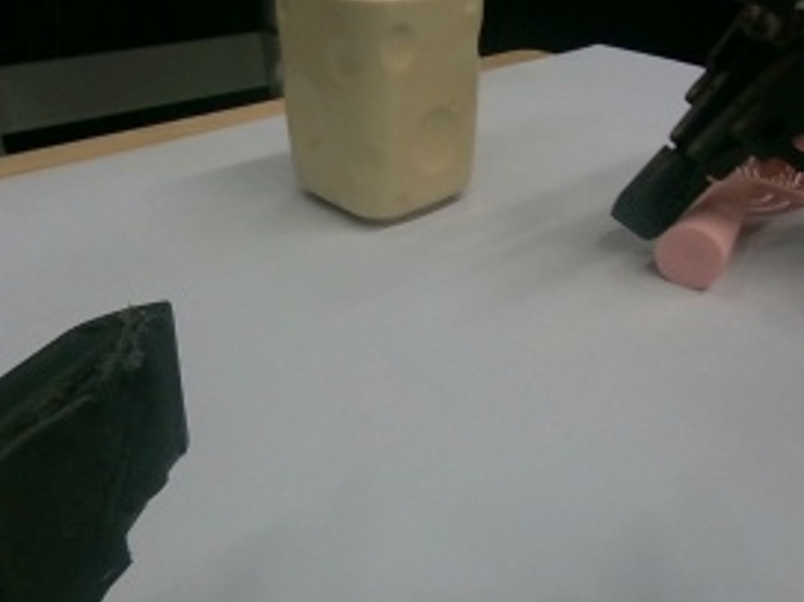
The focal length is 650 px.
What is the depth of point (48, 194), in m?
0.359
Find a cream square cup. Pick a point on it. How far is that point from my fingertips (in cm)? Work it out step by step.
Where the fingertips would meet: at (494, 348), depth ≈ 11.4 cm
Cream square cup: at (381, 28), depth ≈ 27.8 cm
Ahead = object depth − fingertip depth = 27.8 − 11.4 = 16.4 cm
Right of the fingertips ≈ -3.5 cm
Down from the fingertips ≈ -12.8 cm
Distance = √(ahead² + right² + down²) = √(16.4² + (-3.5)² + (-12.8)²) = 21.1 cm
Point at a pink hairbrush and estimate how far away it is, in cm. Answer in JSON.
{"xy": [763, 191], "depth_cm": 34.8}
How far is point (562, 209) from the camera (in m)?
0.364
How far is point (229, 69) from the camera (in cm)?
178.3
